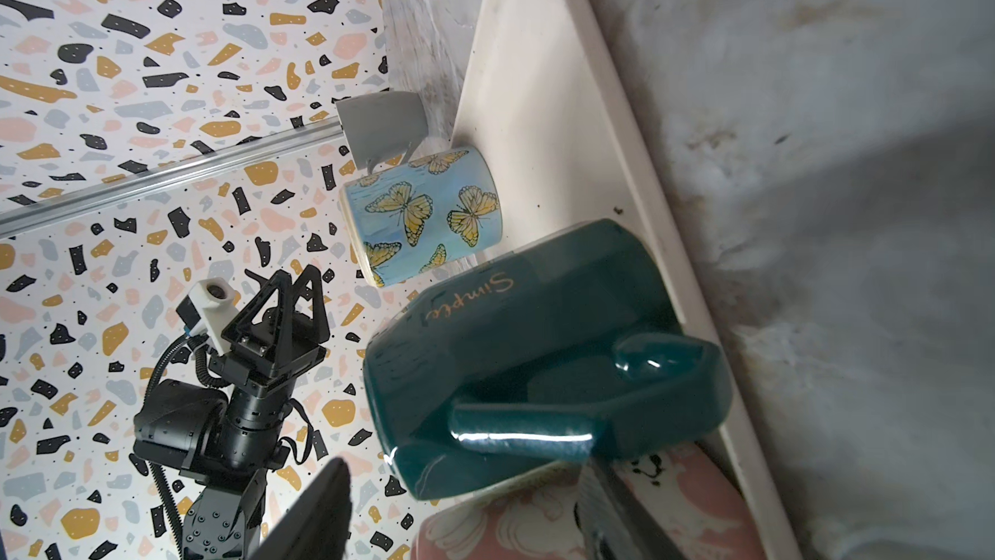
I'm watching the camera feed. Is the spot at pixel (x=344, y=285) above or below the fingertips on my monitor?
above
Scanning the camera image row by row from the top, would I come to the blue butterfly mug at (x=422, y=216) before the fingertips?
yes
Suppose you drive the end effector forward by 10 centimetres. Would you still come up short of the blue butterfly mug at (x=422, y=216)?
yes
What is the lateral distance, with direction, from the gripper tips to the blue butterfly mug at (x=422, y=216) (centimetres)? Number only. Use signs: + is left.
+2.8
